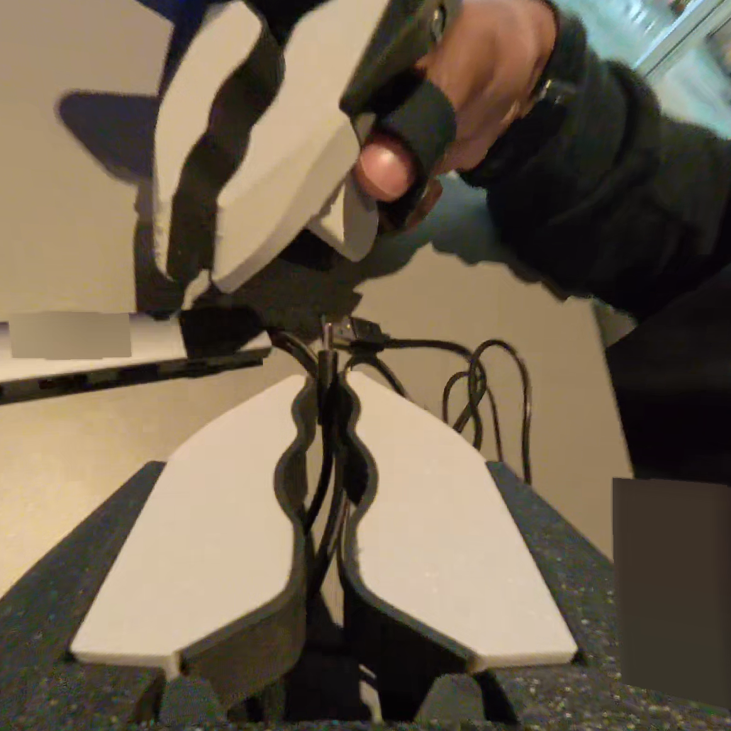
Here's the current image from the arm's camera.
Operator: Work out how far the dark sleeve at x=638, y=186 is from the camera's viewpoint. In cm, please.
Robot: 31.1 cm
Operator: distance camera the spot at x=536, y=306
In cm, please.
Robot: 33.0 cm
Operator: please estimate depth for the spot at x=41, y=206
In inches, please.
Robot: 6.8 in
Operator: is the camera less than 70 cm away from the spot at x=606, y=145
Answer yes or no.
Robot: yes
